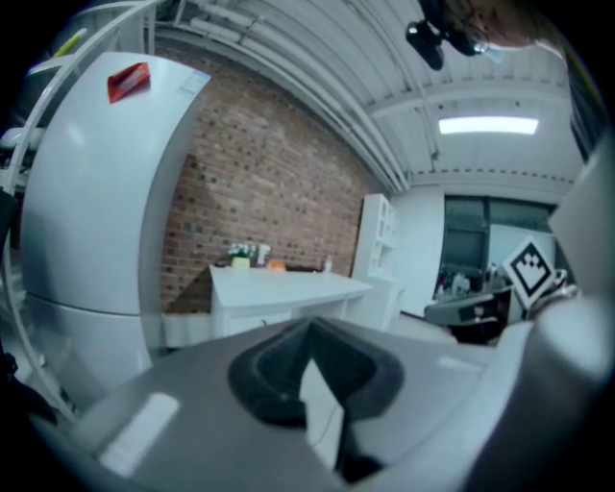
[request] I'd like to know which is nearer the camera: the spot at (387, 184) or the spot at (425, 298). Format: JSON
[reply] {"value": "spot at (425, 298)"}
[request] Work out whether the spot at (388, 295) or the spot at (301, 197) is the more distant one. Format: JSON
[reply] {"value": "spot at (388, 295)"}
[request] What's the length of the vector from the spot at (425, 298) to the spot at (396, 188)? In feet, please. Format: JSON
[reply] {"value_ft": 7.4}
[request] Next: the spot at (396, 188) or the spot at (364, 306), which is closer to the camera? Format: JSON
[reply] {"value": "spot at (364, 306)"}
